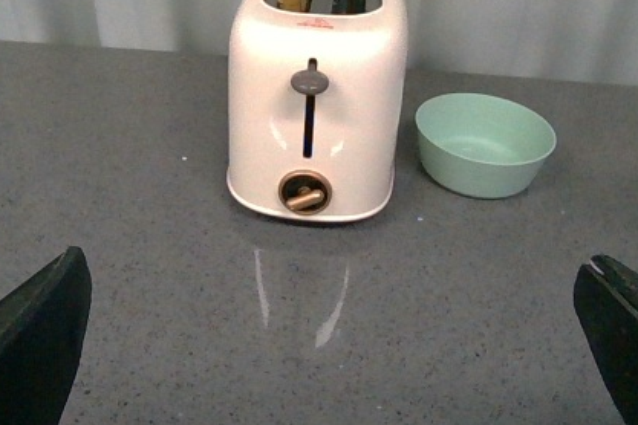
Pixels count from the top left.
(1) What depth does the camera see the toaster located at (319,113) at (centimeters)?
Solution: 41.6
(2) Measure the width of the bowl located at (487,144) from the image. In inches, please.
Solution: 4.5
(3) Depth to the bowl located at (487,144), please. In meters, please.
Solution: 0.587
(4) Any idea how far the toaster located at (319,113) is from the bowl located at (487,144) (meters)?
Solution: 0.245
